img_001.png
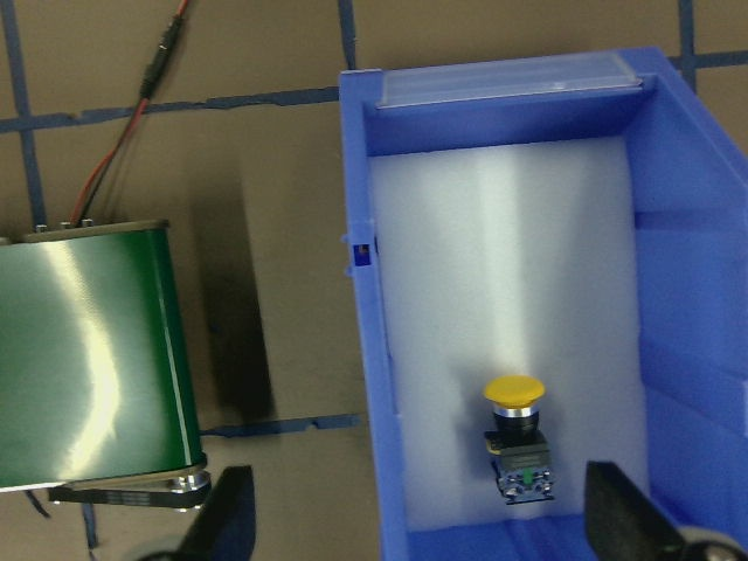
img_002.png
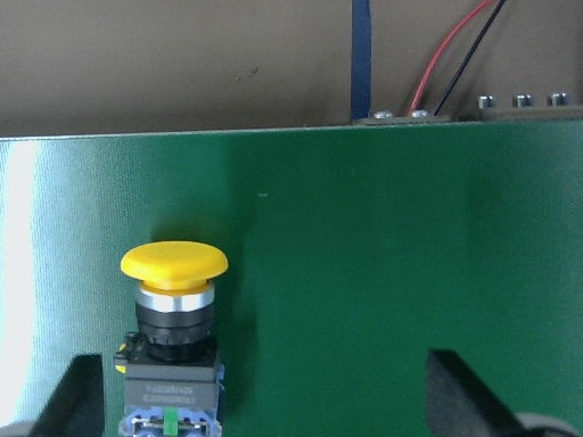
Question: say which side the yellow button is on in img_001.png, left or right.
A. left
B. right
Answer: B

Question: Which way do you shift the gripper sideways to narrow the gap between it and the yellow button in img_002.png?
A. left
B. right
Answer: A

